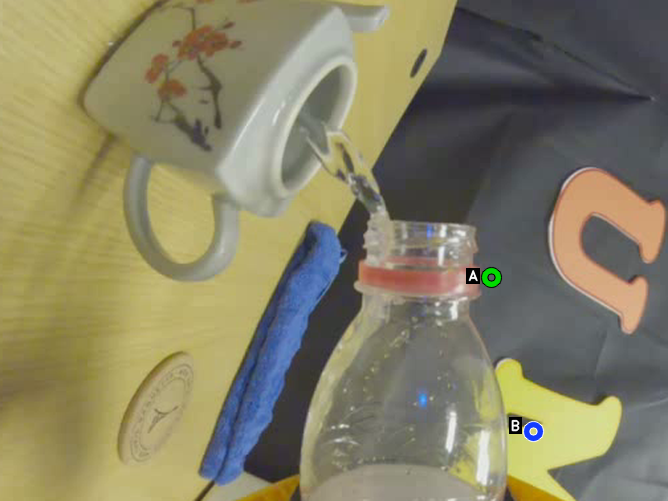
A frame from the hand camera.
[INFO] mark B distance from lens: 24.2in
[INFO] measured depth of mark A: 27.9in
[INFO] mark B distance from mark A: 12.8in
